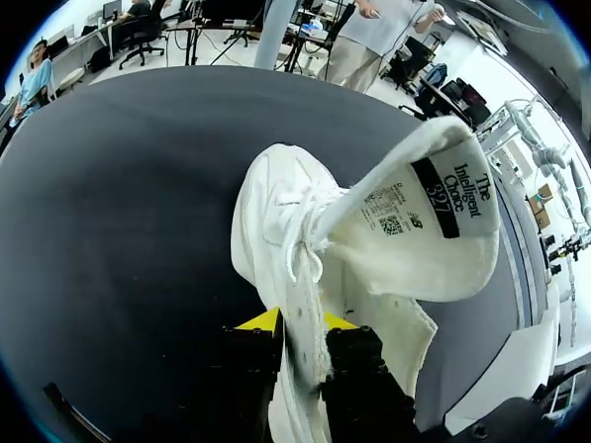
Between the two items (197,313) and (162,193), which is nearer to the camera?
(197,313)

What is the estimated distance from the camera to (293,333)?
0.089m

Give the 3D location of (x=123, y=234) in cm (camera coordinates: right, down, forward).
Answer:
(-16.5, 1.1, 15.0)

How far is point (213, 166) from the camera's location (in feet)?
0.695

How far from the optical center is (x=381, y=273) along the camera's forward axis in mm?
95

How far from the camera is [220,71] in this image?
31.3 centimetres

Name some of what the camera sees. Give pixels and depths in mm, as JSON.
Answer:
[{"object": "tongue", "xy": [429, 215], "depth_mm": 70}]

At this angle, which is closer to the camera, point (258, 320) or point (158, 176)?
point (258, 320)

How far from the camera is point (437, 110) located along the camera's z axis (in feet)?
6.366

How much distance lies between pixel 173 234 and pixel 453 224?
201 millimetres

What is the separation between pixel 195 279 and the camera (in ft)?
0.515

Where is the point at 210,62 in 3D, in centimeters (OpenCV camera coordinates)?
(-93.1, -174.6, 165.4)

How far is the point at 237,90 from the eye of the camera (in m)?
0.291

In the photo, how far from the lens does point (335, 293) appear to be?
137mm

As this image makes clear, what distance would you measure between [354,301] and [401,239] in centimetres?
6.5

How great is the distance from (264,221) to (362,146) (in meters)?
0.255

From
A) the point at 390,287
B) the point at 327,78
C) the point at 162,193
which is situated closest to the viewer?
the point at 390,287

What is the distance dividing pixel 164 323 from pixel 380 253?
16.6 cm
